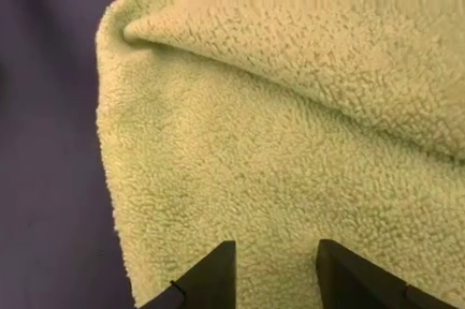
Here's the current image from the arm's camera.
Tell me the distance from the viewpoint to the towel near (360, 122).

12.1 cm.

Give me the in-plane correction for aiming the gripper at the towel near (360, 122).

3.0 cm to the right and 3.7 cm up.

